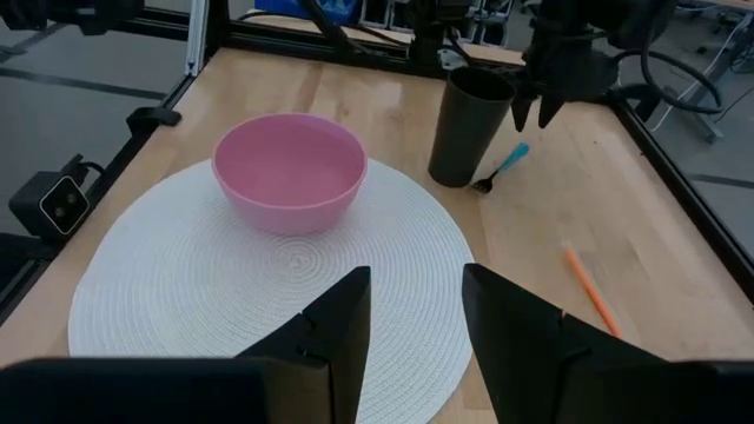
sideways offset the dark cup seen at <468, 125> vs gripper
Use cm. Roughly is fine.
Centering the tool tip on the dark cup seen at <468, 125> calls for a sideways translation of 9 cm right.
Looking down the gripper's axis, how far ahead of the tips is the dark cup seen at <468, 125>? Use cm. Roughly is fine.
The gripper's remaining advance to be level with the dark cup seen at <468, 125> is 33 cm.
